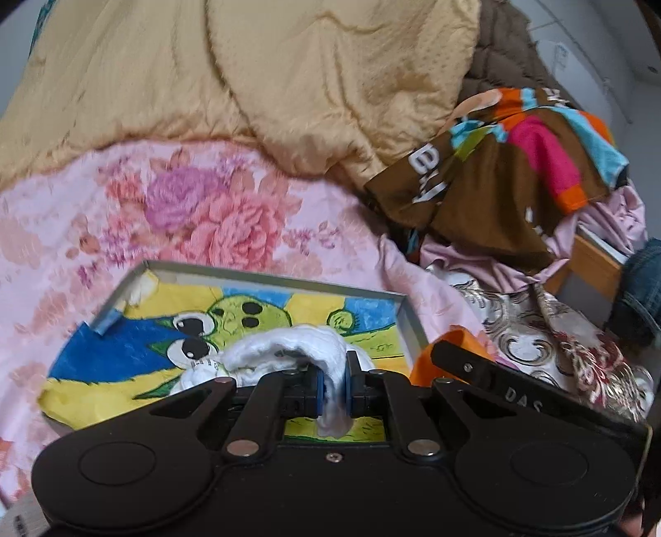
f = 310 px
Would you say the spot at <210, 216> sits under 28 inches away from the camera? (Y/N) Y
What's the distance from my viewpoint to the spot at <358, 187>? Its depth is about 20.7 inches.
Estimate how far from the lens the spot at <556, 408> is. 3.8 inches or so.
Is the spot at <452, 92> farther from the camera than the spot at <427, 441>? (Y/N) Y
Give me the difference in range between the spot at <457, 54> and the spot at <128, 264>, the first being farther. I'd say 4.8 inches.
